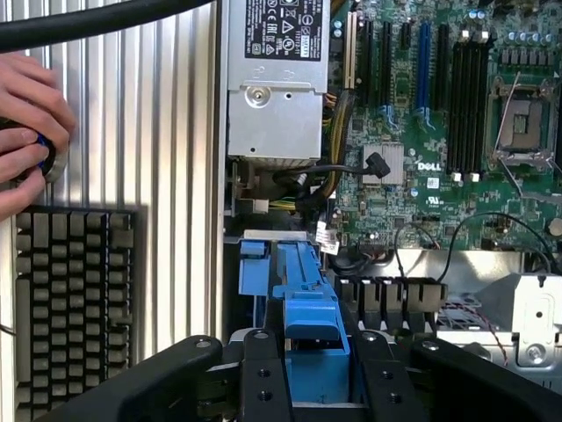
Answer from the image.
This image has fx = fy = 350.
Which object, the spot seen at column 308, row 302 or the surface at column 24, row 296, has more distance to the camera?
the surface at column 24, row 296

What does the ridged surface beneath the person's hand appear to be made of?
Shiny metal

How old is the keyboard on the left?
I can't tell the keyboard's age from this photo.

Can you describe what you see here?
An opened computer with a green circuit board, a metal power supply and blue plastic parts sits beside a ridged metal surface, with a dark keyboard and a person's hand on the left and your black gripper at the bottom.

